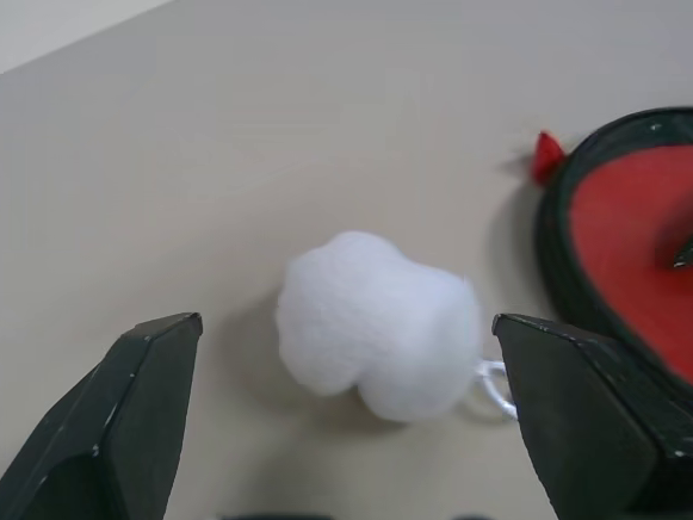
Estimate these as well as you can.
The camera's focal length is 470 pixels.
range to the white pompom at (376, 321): 122 mm
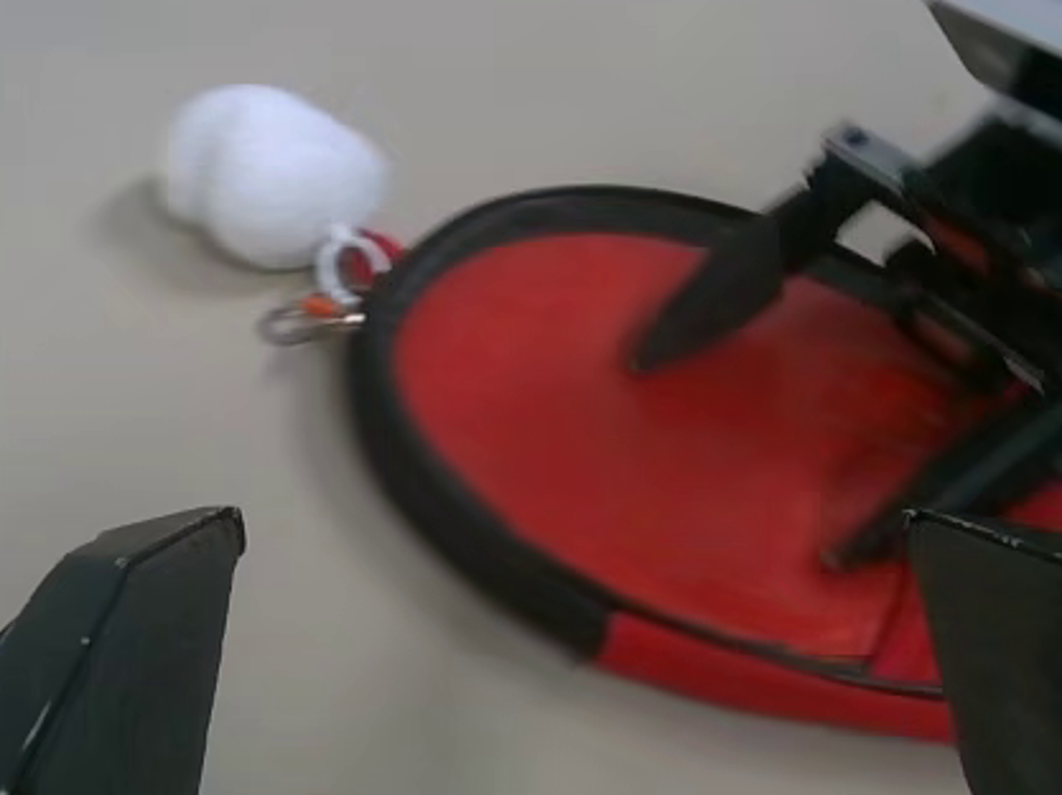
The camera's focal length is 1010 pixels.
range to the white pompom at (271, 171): 275 mm
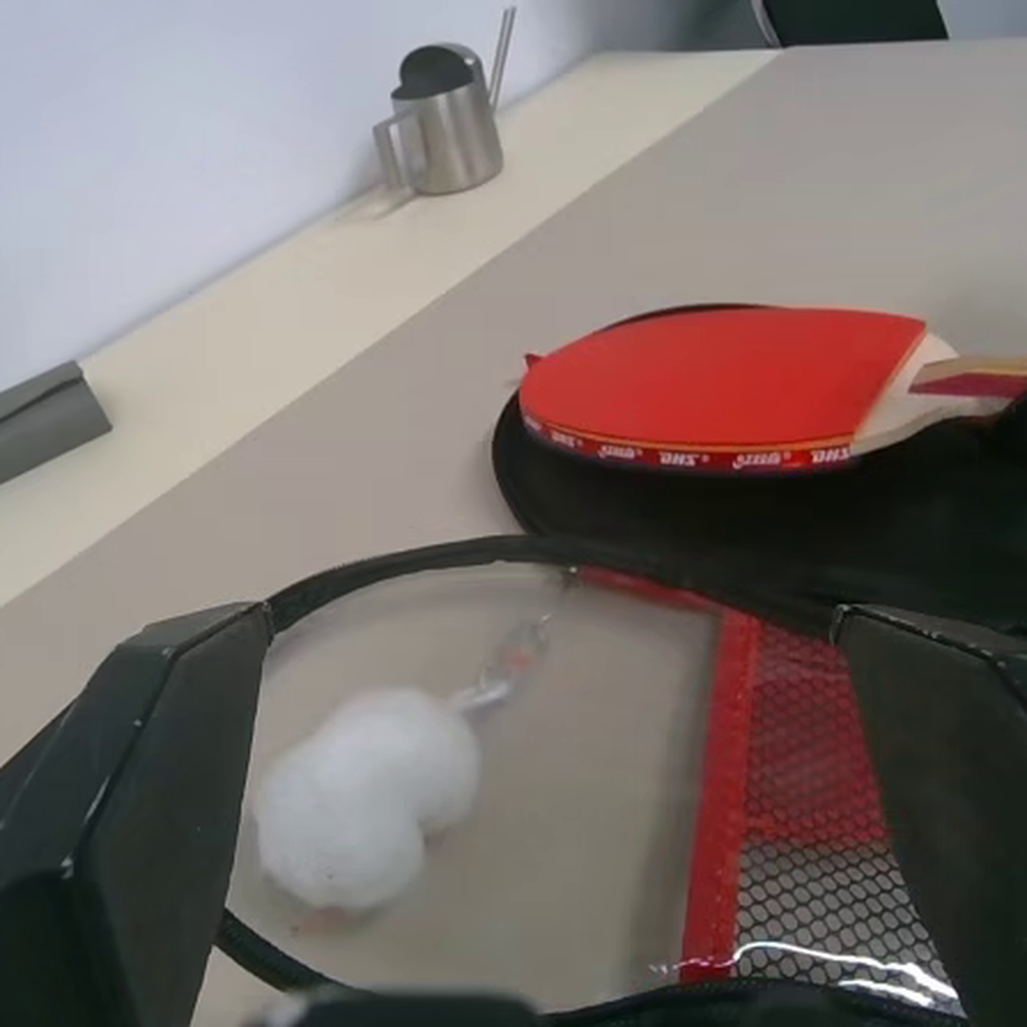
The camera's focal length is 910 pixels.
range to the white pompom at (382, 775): 231 mm
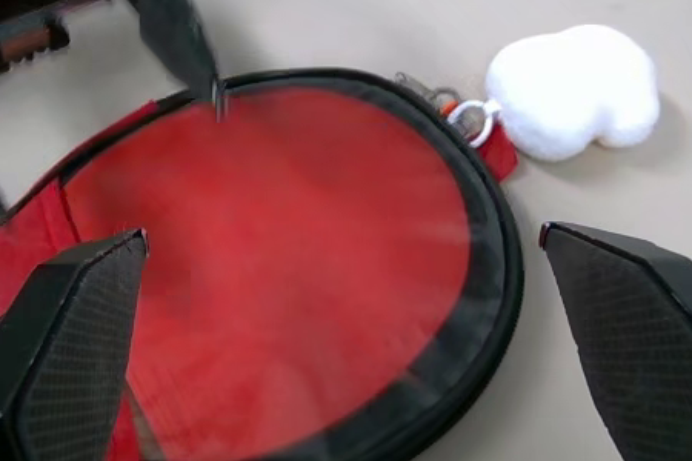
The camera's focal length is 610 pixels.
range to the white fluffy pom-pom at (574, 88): 243 mm
